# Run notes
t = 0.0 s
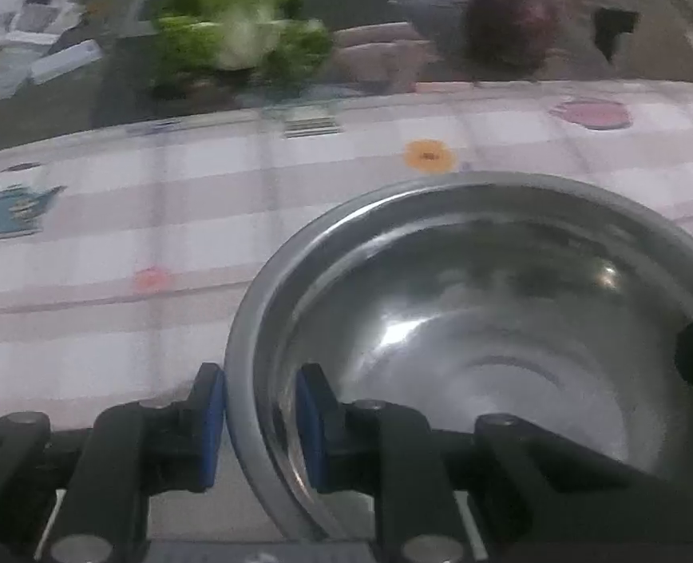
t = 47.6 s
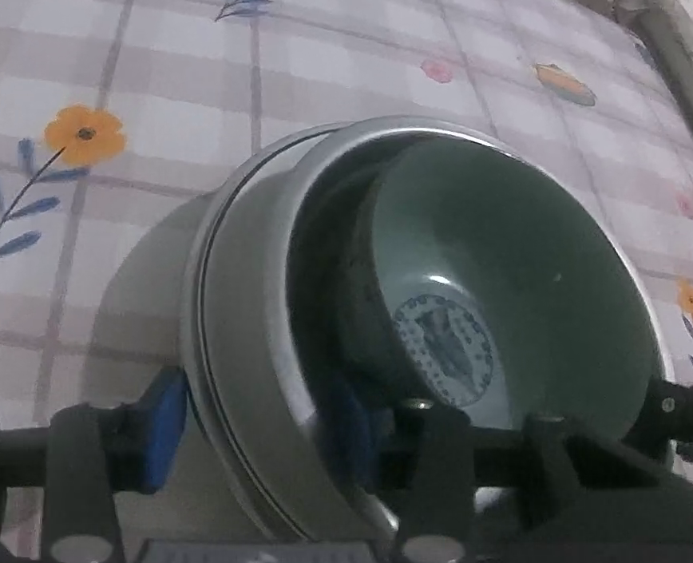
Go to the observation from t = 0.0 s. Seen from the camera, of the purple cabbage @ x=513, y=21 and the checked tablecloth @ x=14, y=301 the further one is the purple cabbage.
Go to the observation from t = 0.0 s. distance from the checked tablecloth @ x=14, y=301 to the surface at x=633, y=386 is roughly 326 mm
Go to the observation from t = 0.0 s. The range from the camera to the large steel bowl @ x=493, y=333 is 198 mm.
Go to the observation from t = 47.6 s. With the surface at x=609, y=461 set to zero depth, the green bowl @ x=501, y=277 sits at 145 mm.
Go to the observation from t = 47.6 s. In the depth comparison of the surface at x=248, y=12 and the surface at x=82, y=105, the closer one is the surface at x=82, y=105.
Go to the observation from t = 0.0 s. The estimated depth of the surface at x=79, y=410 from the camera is 280 mm.
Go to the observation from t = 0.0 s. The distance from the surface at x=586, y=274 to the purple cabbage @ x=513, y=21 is 398 mm.
